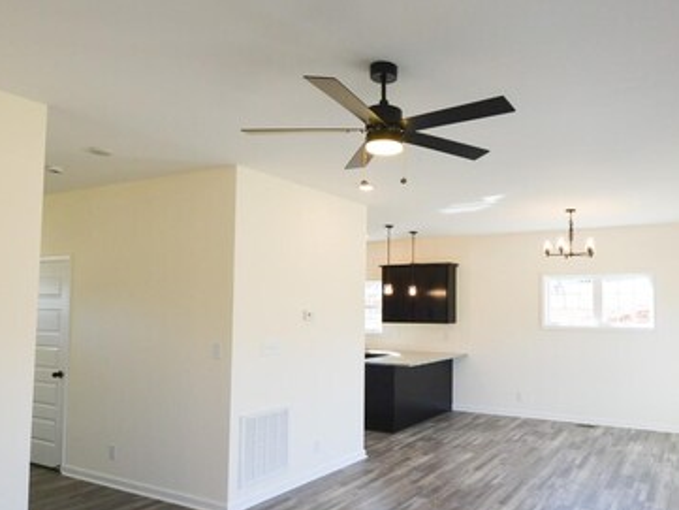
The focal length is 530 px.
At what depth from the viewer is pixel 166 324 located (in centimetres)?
479

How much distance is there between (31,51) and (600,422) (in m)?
7.02

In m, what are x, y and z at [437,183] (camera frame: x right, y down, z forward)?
(0.89, -0.64, 4.71)

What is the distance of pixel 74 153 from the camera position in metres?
4.33

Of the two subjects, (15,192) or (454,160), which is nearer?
(15,192)

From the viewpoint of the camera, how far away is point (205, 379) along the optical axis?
14.7 ft

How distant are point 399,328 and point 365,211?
126 inches

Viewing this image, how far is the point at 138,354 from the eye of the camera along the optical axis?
4.94 m

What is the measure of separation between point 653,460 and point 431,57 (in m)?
4.95

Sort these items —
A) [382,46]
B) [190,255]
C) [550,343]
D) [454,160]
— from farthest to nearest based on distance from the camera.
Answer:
1. [550,343]
2. [190,255]
3. [454,160]
4. [382,46]

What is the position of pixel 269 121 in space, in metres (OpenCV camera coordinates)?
(-0.39, -0.80, 3.37)

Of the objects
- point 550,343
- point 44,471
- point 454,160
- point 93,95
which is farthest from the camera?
point 550,343

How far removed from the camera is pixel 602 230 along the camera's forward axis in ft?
22.5

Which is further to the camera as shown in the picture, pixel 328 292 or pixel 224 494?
pixel 328 292

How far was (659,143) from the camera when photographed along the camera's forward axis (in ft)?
10.9

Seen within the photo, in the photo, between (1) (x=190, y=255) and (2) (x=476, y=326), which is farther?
(2) (x=476, y=326)

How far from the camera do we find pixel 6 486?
3189mm

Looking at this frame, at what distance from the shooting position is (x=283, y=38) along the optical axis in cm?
235

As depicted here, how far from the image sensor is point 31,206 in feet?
11.1

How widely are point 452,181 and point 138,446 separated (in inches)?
140

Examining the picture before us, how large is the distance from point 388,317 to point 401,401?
1882 millimetres

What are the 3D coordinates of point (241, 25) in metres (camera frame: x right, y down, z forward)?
(-0.37, -0.92, 2.29)

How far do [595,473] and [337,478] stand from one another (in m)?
2.49
